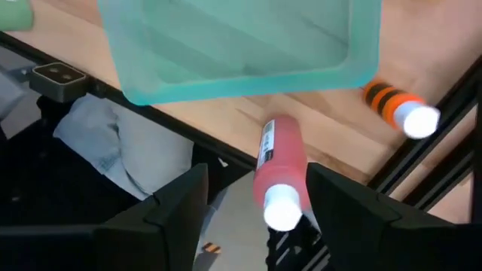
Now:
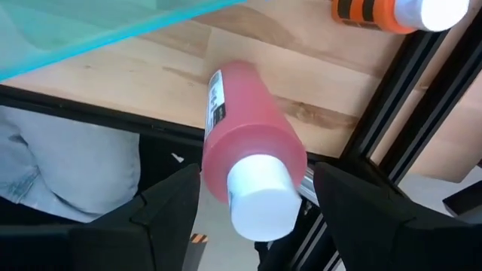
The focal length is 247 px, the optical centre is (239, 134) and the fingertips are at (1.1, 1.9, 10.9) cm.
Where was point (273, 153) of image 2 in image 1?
[296, 187]
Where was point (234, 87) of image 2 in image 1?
[281, 137]
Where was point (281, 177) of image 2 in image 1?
[295, 200]
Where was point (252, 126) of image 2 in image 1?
[287, 169]
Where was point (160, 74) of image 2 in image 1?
[232, 112]
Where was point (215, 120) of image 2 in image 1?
[265, 158]
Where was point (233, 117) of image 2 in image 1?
[277, 160]
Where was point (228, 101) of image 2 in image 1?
[275, 148]
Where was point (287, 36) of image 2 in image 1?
[326, 106]
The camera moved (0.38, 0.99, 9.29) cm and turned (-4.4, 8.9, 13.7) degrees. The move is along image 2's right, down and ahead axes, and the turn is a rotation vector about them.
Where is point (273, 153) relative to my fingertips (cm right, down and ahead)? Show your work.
In image 1: (296, 187)
Lens distortion: small
With the camera's turn undone = (296, 187) rotated by (4.4, -8.9, -13.7) degrees = (265, 157)
Parallax in x = 265 - 273 = -8 px, too small to triangulate
Depth: about 11.0 cm
Right of the camera = (x - centre x) * depth / focal length = (273 - 239) * 11.0 / 247 = 1.5 cm
Down from the camera = (y - centre y) * depth / focal length = (153 - 134) * 11.0 / 247 = 0.8 cm
Offset = (right, down, depth) - fingertips = (1.5, 0.8, 11.0) - (1.1, 1.9, 10.9) = (0.4, -1.1, 0.1) cm
Between the fingers? yes
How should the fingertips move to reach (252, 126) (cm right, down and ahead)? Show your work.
In image 1: (287, 169)
Lens distortion: small, but the shift is too small to rely on once the turn is undone
Depth: about 10.8 cm
Right of the camera = (x - centre x) * depth / focal length = (252 - 239) * 10.8 / 247 = 0.6 cm
Down from the camera = (y - centre y) * depth / focal length = (126 - 134) * 10.8 / 247 = -0.3 cm
Offset = (right, down, depth) - fingertips = (0.6, -0.3, 10.8) - (1.1, 1.9, 10.9) = (-0.5, -2.2, -0.1) cm
Between the fingers? no
